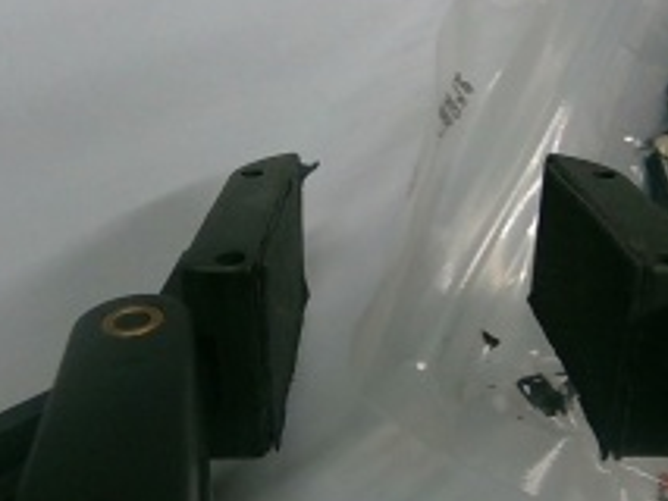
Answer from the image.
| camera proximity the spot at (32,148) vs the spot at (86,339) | the spot at (86,339) |
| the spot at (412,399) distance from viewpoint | 0.110 m |
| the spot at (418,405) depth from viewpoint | 0.110 m |
